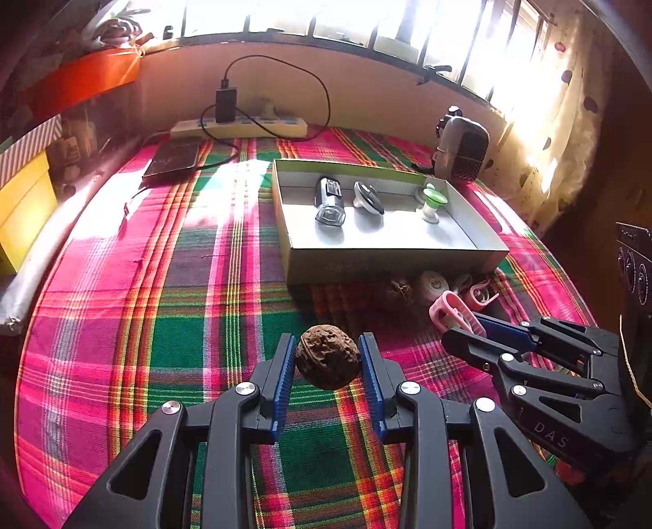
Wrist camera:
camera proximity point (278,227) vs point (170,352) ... point (170,352)
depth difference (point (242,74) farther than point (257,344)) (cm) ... 22.7
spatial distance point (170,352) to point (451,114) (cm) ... 54.1
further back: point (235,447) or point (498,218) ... point (498,218)
